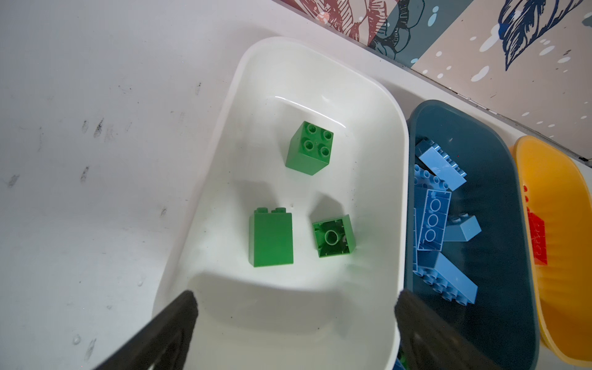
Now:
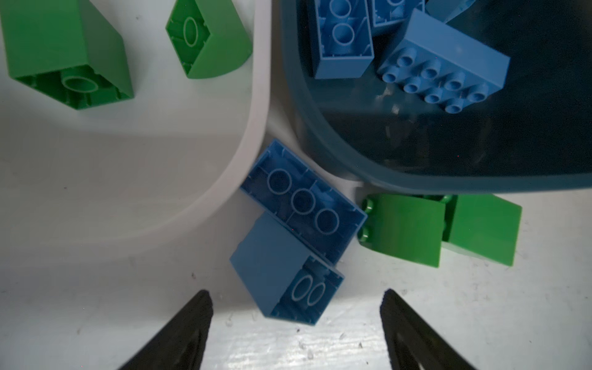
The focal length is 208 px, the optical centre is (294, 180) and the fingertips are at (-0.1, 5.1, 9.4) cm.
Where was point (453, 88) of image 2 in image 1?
[451, 294]
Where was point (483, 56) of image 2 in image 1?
[466, 284]
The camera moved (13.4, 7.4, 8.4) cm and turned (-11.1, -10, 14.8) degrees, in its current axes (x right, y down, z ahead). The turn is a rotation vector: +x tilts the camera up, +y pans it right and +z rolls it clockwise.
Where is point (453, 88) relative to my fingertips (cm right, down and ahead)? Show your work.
In image 1: (451, 294)
Lens distortion: small, but non-square pixels can throw off triangulation
Depth ~ 12.5 cm
Right of the camera ~ 9.6 cm
Down from the camera ~ -5.2 cm
Offset = (right, down, depth) - fingertips = (9.6, -5.2, 12.5) - (-0.1, 5.1, 9.4) = (9.7, -10.3, 3.1) cm
Is that point where the fingertips would close? no
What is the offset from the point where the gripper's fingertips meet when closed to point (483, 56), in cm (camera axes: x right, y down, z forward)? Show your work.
In image 1: (466, 284)
Lens distortion: small, but non-square pixels can throw off triangulation
Depth ~ 11.8 cm
Right of the camera ~ 10.7 cm
Down from the camera ~ -6.6 cm
Offset = (right, down, depth) - fingertips = (10.7, -6.6, 11.8) - (-0.1, 5.1, 9.4) = (10.8, -11.7, 2.4) cm
Is that point where the fingertips would close? no
